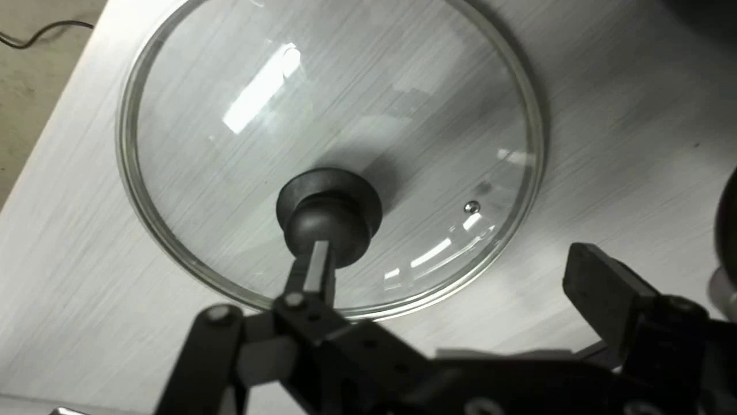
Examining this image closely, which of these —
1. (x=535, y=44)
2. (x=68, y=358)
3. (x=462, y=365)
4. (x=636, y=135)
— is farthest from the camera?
(x=68, y=358)

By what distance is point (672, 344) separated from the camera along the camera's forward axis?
0.303 feet

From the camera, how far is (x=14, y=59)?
44.68 inches

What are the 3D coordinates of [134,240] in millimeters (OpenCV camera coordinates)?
(-162, 21, 291)

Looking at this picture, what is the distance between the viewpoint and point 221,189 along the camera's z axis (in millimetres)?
266

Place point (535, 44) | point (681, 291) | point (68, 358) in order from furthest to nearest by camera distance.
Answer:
point (68, 358)
point (681, 291)
point (535, 44)

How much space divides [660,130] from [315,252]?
220 mm

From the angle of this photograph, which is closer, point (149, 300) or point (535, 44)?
point (535, 44)

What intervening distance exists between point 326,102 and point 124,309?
24.1cm

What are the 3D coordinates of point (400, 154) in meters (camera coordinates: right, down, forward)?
(0.018, -0.033, 0.253)

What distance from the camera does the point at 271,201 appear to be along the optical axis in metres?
0.273

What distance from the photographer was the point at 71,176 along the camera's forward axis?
10.16 inches

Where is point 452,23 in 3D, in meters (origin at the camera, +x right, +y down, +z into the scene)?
(0.040, -0.091, 0.208)

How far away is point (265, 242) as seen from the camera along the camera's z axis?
29.4 cm

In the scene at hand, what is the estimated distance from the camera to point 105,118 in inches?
9.31

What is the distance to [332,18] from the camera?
20.6cm

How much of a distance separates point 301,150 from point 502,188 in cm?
12.8

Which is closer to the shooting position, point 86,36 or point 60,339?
point 60,339

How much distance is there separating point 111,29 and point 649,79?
27.8cm

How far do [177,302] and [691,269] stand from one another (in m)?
0.390

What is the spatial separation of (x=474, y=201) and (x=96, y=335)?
0.326 meters

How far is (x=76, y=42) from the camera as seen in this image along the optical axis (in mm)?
1115

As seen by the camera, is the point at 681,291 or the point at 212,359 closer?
the point at 212,359
